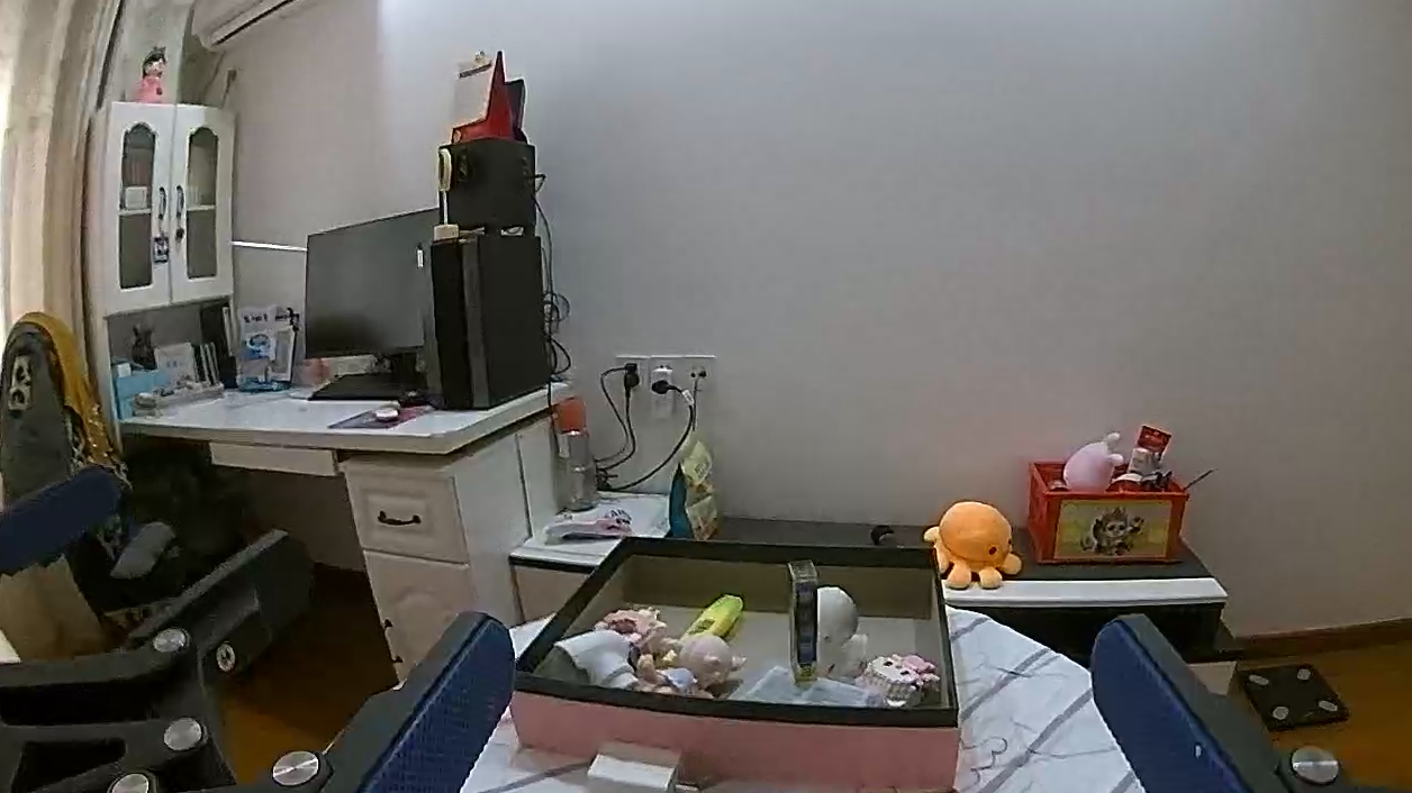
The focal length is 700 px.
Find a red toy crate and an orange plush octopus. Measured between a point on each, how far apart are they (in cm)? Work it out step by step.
Red toy crate: pixel (1070, 523), depth: about 132.2 cm
Orange plush octopus: pixel (970, 538), depth: about 127.7 cm
Offset in the image plane: about 22.6 cm
Depth offset = 132.2 - 127.7 = 4.5 cm
Total distance = sqrt(offset in the image plane^2 + depth offset^2) = sqrt(22.6^2 + 4.5^2) = 23.0 cm
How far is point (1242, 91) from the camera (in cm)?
125.7
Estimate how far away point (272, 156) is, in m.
1.688
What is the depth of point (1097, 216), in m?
1.387
